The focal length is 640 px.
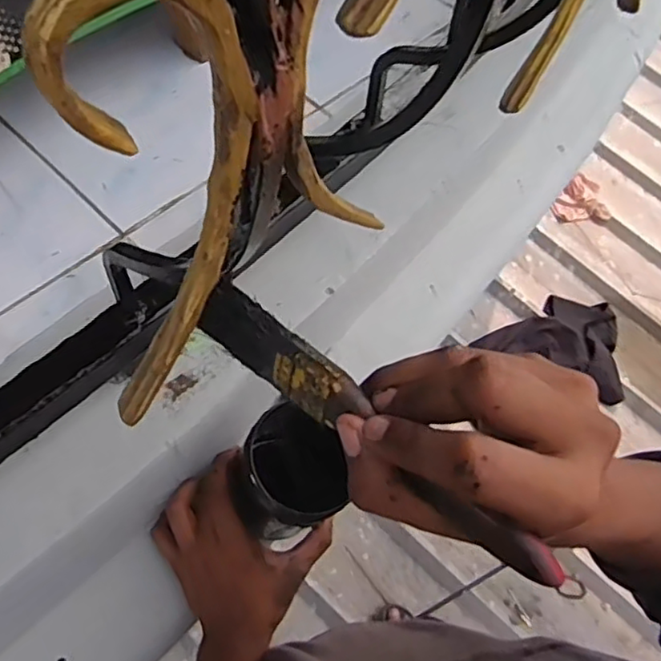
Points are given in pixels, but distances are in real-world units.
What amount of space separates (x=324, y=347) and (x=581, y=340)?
1.369 m

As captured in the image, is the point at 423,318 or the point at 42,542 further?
the point at 423,318

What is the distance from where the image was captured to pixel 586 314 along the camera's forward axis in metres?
1.934

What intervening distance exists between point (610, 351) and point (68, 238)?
1610mm

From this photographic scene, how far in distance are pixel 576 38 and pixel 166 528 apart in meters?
0.808

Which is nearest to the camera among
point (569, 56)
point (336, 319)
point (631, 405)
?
point (336, 319)

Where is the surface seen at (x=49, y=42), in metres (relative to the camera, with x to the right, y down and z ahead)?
(-0.057, -0.058, 0.128)

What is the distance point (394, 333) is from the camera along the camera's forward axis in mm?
673

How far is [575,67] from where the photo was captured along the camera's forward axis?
875mm

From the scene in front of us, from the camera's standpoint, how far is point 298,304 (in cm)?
51.8

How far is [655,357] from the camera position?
191.0 centimetres

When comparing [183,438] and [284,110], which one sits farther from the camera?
[183,438]

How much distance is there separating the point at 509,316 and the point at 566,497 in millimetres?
1738

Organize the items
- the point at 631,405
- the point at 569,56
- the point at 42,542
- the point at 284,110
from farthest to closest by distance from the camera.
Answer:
the point at 631,405 > the point at 569,56 > the point at 42,542 > the point at 284,110

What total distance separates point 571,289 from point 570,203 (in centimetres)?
33.4

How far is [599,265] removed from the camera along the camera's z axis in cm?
205.3

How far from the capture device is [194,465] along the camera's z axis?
20.18 inches

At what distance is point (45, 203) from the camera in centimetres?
68.1

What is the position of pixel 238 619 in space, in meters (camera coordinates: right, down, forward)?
(-0.072, 0.225, 0.485)

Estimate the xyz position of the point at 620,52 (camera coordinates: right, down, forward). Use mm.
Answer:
(422, -405, 957)

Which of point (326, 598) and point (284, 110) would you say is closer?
point (284, 110)

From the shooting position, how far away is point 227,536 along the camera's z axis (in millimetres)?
475

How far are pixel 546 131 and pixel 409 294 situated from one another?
32.4cm
